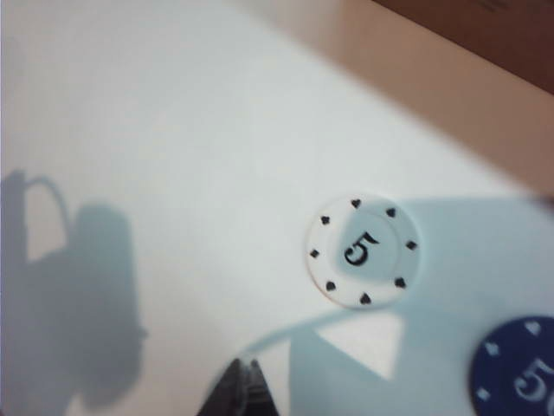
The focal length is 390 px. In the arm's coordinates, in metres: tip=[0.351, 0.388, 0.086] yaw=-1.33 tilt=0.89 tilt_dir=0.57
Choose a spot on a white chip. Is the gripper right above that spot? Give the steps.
White chip: at (362, 250)
Going straight down, the gripper lands at: (304, 349)
Offset right in the image ≈ 0.021 m
Offset up in the image ≈ 0.032 m
Image right, in the arm's axes = (cos(yaw), sin(yaw)) = (cos(-1.33), sin(-1.33)) = (0.238, -0.971)
Image up, in the arm's axes = (-sin(yaw), cos(yaw)) = (0.971, 0.238)
Move = offset right * image right + offset up * image up = 0.021 * (0.238, -0.971) + 0.032 * (0.971, 0.238) = (0.036, -0.013) m
Goal = tip + move = (0.351, 0.388) + (0.036, -0.013) = (0.387, 0.375) m
Length of the move = sqrt(0.036^2 + (-0.013)^2) = 0.038 m
Lined up (within 0.02 m)? 0.038 >= 0.02, so no
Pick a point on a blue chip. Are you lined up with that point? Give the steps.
Blue chip: at (512, 367)
Going straight down, the gripper lands at: (304, 349)
Offset right in the image ≈ 0.062 m
Offset up in the image ≈ -0.002 m
Image right, in the arm's axes = (cos(yaw), sin(yaw)) = (cos(-1.33), sin(-1.33)) = (0.238, -0.971)
Image up, in the arm's axes = (-sin(yaw), cos(yaw)) = (0.971, 0.238)
Move = offset right * image right + offset up * image up = 0.062 * (0.238, -0.971) + (-0.002) * (0.971, 0.238) = (0.013, -0.061) m
Goal = tip + move = (0.351, 0.388) + (0.013, -0.061) = (0.364, 0.327) m
Length of the move = sqrt(0.013^2 + (-0.061)^2) = 0.062 m
Lined up (within 0.02 m)? 0.062 >= 0.02, so no
